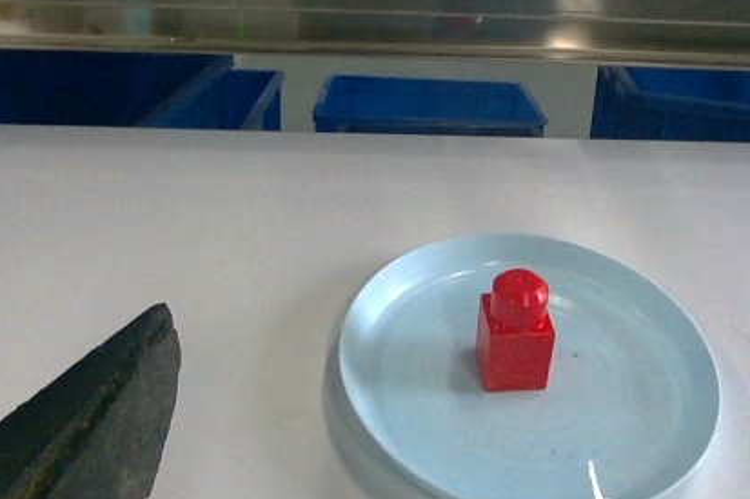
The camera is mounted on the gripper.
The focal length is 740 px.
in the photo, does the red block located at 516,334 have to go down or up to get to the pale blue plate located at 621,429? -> Down
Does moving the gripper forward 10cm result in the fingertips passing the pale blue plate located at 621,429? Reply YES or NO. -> NO
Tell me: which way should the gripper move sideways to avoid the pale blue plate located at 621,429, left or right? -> Left
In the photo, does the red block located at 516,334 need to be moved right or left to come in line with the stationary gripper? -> Left
